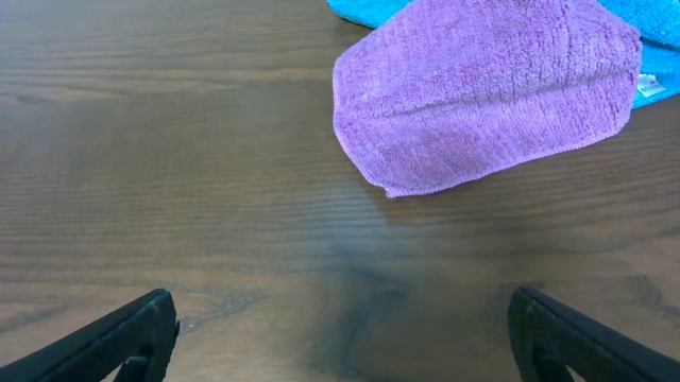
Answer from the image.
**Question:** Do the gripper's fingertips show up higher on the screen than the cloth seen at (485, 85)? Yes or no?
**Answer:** No

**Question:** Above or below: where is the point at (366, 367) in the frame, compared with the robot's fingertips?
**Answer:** Below

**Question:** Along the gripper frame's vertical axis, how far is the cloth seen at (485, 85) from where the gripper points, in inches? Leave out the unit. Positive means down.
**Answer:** -1.6

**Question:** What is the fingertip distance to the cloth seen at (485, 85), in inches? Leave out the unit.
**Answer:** 7.1

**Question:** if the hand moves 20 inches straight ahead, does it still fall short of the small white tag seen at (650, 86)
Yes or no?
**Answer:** No

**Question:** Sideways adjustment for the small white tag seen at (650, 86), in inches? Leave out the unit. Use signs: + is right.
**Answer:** 9.0

